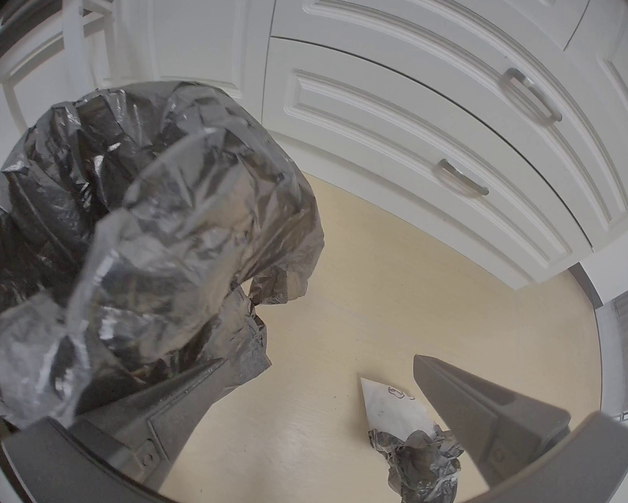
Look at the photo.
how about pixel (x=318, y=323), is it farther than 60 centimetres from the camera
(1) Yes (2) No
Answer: (2)
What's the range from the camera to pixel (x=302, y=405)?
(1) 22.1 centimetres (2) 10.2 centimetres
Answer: (1)
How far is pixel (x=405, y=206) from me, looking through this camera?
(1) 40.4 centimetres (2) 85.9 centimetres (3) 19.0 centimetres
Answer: (1)
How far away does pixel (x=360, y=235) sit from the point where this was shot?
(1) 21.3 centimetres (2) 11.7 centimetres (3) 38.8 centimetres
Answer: (3)
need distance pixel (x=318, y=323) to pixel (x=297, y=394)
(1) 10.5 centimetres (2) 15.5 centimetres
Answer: (1)
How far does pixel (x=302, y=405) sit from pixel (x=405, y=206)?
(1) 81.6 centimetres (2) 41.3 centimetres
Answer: (2)
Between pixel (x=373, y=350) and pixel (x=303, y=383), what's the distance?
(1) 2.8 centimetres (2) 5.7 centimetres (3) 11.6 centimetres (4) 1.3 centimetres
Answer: (3)
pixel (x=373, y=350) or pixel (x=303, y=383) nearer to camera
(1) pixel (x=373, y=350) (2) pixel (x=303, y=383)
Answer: (2)
